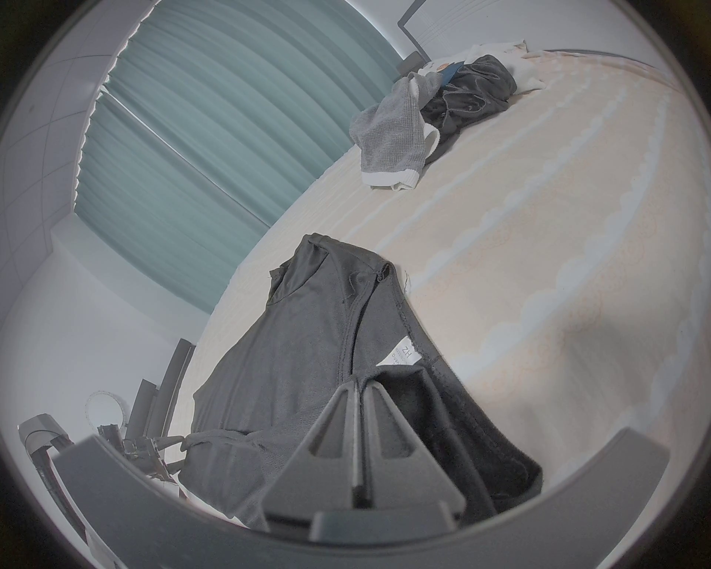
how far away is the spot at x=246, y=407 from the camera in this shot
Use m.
I'd estimate 0.209 meters.
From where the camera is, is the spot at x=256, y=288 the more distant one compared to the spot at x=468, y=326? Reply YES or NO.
YES
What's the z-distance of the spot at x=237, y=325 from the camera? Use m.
The spot at x=237, y=325 sits about 0.457 meters away.
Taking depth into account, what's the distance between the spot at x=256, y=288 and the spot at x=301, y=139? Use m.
~1.281 meters
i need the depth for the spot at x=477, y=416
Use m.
Somewhere near 0.071 meters.
